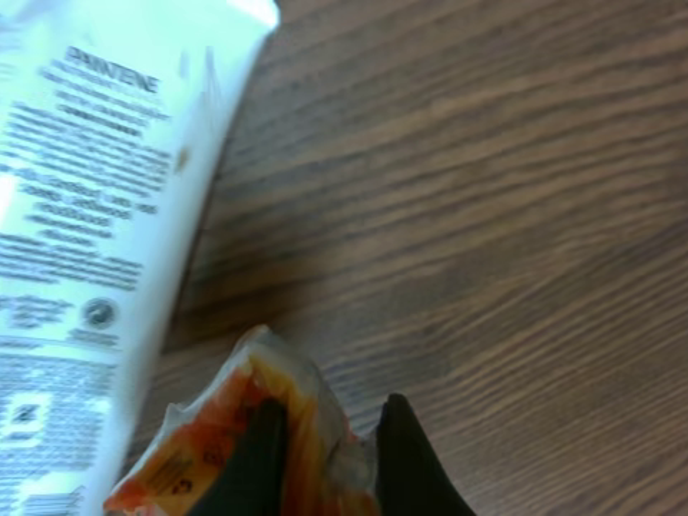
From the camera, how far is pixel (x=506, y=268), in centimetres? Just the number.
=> 17.2
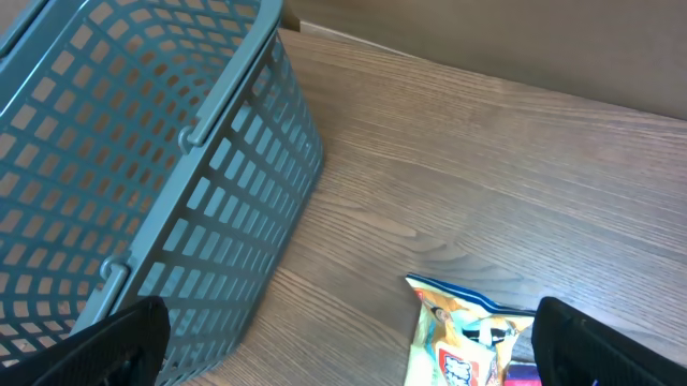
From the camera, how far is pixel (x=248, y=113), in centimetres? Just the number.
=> 29.4
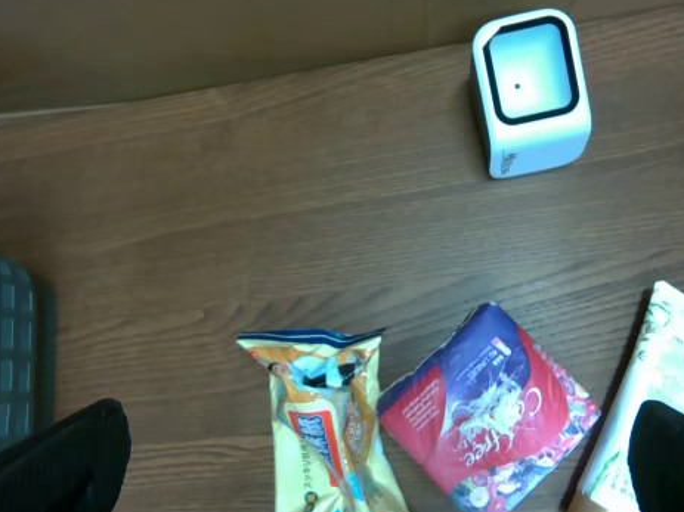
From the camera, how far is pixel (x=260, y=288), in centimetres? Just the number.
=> 48.1
